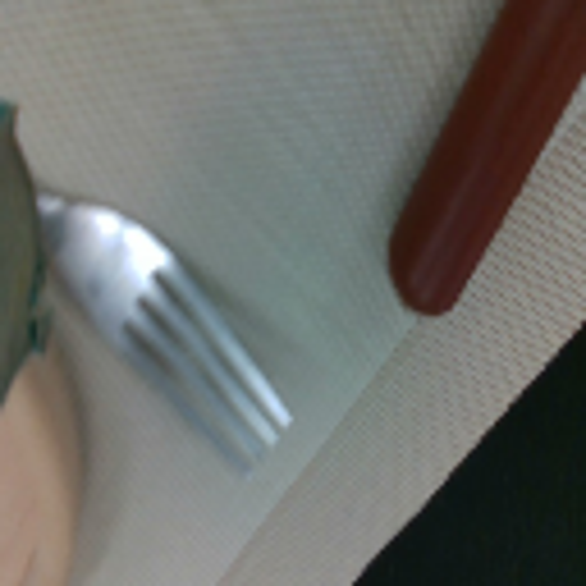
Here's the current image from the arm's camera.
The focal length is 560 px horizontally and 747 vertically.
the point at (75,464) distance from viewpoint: 0.146 metres
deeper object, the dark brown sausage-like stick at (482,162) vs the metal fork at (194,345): The metal fork
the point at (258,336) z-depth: 0.139 metres
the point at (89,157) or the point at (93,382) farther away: The point at (93,382)
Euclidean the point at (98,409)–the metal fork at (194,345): 0.032 metres
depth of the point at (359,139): 0.117 metres
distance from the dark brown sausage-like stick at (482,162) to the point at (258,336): 0.060 metres
